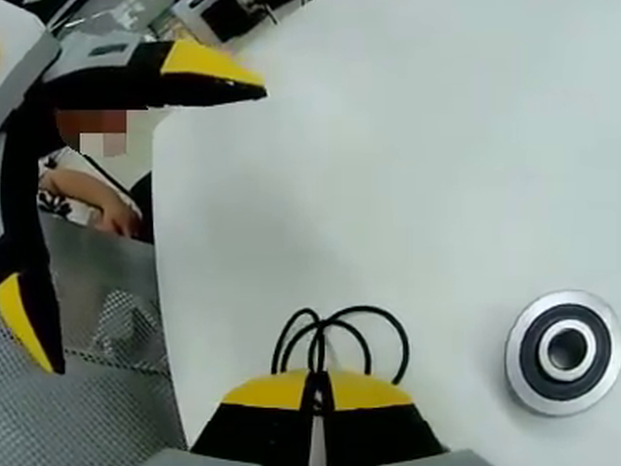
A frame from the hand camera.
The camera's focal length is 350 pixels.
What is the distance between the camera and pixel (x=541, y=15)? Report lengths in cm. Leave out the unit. 17.9
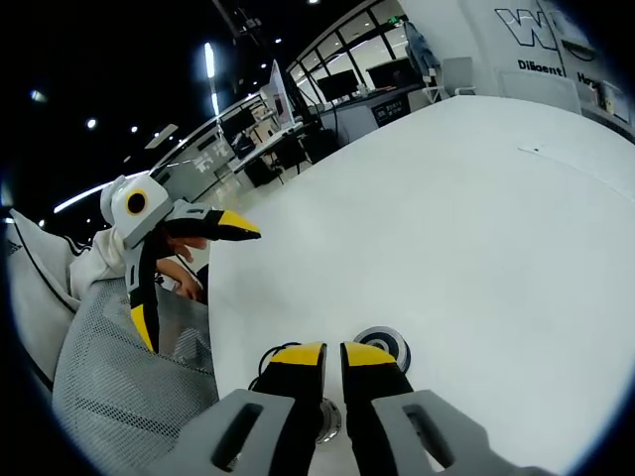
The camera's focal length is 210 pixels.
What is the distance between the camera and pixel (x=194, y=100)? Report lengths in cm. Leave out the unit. 306.0
